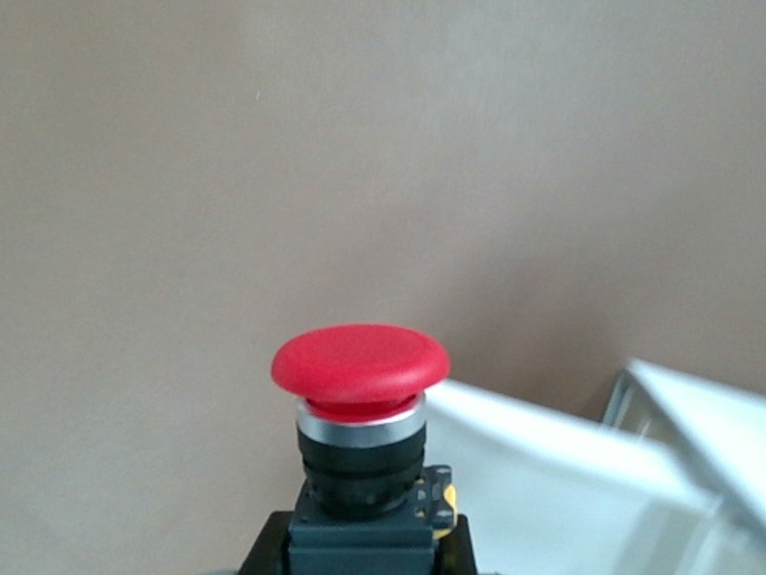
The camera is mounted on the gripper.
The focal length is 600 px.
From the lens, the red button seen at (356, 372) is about 12.6 cm away.
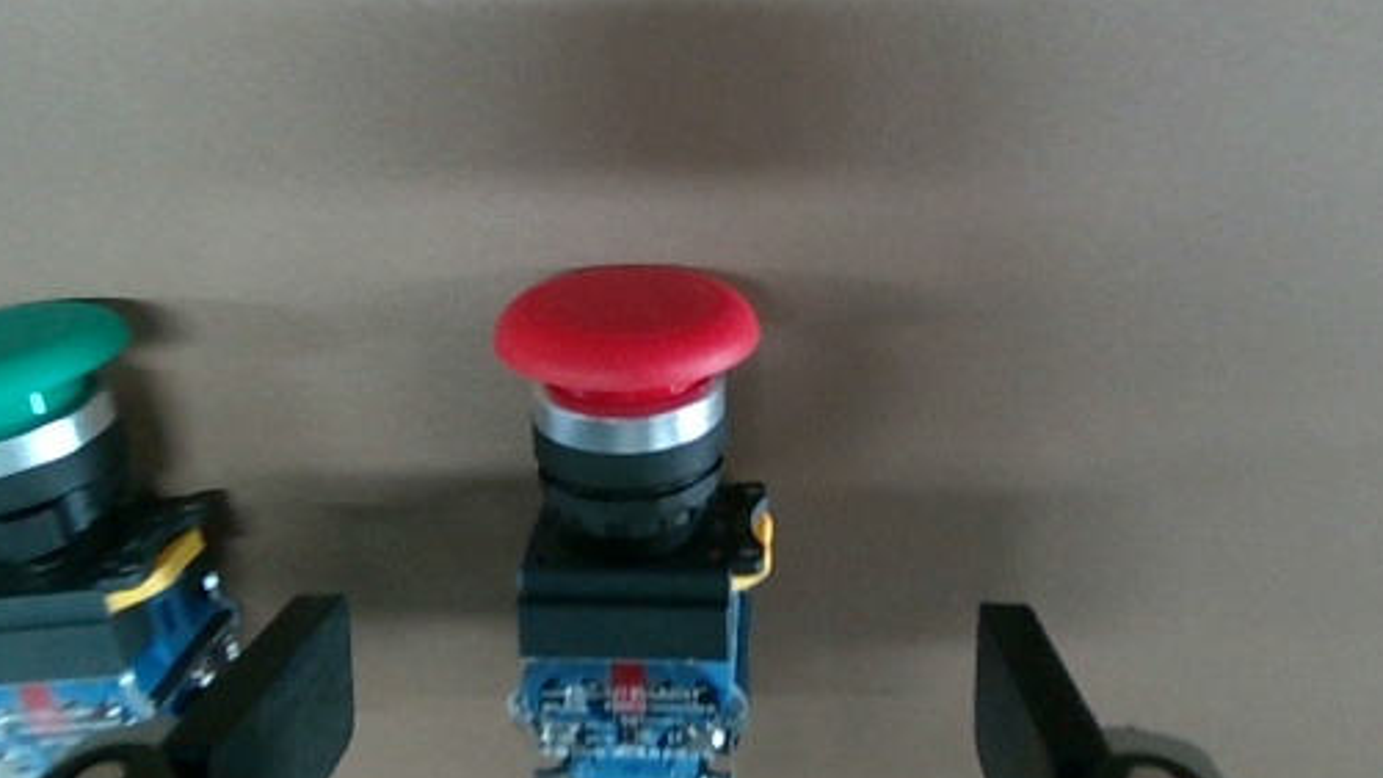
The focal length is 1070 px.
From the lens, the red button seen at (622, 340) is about 15.1 cm away.
